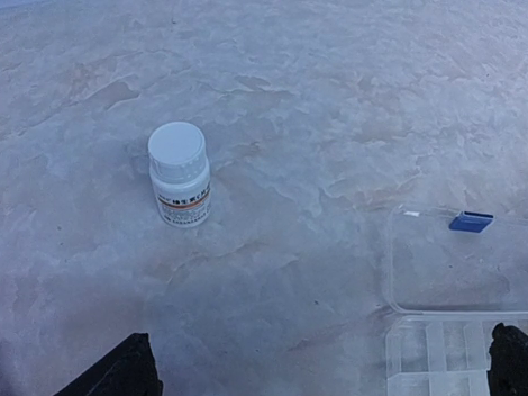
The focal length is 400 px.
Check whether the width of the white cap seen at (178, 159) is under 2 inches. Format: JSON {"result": true}
